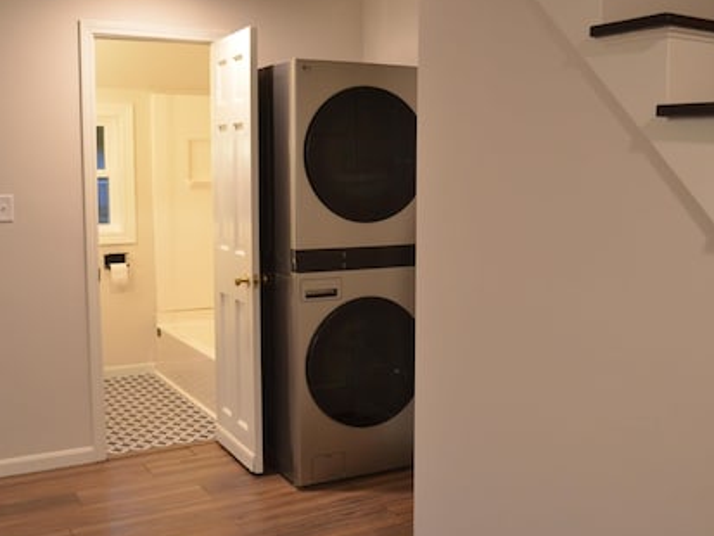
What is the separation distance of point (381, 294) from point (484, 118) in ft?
5.29

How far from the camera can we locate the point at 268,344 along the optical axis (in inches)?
159

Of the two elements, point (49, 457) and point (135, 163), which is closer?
point (49, 457)

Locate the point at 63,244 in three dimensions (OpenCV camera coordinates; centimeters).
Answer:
(-133, -11, 397)

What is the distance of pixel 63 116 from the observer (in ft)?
12.8

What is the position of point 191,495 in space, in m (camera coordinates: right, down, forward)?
(-0.70, 0.96, 3.72)

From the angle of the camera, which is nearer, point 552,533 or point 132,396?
point 552,533

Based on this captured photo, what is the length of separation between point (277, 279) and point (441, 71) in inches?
64.1

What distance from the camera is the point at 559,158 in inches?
84.2

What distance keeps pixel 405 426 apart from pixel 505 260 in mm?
1830

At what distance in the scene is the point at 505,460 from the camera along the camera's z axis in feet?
7.88

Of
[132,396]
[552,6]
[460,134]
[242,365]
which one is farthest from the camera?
[132,396]

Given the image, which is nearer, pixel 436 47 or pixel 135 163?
pixel 436 47

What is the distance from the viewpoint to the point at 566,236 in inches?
84.2

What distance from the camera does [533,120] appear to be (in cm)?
221

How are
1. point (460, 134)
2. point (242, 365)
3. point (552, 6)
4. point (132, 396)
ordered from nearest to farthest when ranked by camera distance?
1. point (552, 6)
2. point (460, 134)
3. point (242, 365)
4. point (132, 396)

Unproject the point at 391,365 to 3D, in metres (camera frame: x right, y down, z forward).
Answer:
(0.16, 0.45, 3.98)

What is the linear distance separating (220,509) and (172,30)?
7.13ft

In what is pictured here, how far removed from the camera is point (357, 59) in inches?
179

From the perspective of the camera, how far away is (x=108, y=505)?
3619 mm

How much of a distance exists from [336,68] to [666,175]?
2.09 metres

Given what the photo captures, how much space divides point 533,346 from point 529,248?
259 mm

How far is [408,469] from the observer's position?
401 centimetres
